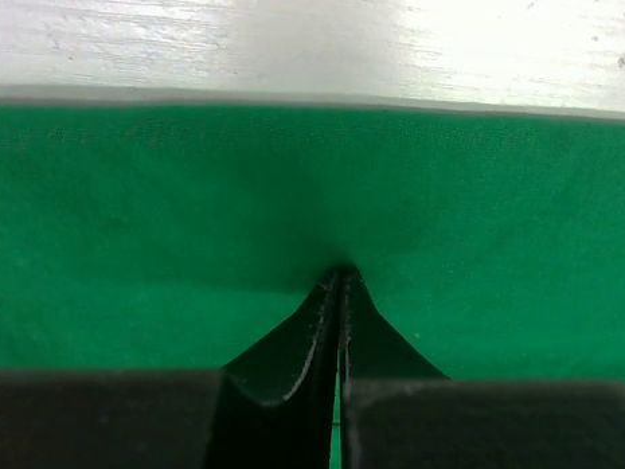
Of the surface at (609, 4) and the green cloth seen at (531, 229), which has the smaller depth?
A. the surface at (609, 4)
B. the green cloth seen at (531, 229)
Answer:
A
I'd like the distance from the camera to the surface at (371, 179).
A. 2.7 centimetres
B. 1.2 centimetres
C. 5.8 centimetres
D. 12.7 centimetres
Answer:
D
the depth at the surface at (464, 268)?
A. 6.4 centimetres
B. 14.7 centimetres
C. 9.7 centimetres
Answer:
B
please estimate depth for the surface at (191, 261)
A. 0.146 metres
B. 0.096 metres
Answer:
A
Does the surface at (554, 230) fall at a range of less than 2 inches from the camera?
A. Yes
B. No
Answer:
B
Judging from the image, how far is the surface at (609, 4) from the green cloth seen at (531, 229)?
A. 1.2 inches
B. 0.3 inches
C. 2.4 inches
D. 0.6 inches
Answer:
C
